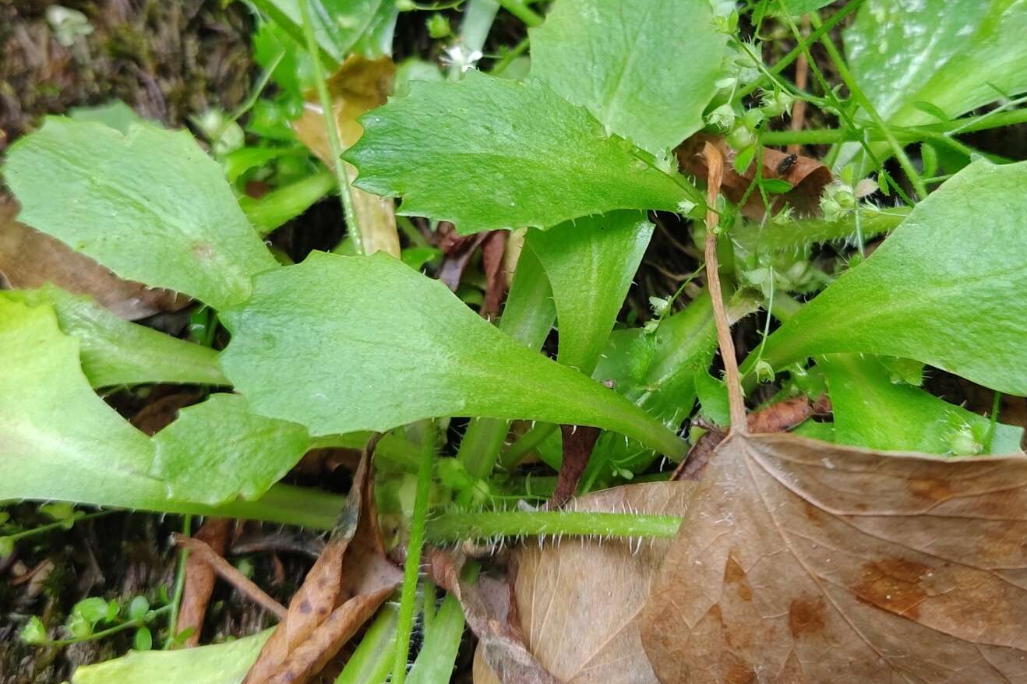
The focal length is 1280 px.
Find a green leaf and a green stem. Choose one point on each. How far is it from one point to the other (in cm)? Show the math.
Green leaf: pixel (386, 386), depth: about 16.2 cm
Green stem: pixel (318, 68), depth: about 18.8 cm
Difference in the image plane: about 4.6 cm
Depth difference = 18.8 - 16.2 = 2.6 cm
Total distance = sqrt(difference in the image plane^2 + depth difference^2) = sqrt(4.6^2 + 2.6^2) = 5.3 cm
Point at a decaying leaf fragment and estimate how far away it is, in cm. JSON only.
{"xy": [880, 613], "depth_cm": 14.9}
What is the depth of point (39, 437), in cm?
18.2
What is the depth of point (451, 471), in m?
0.18
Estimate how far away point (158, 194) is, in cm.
18.6
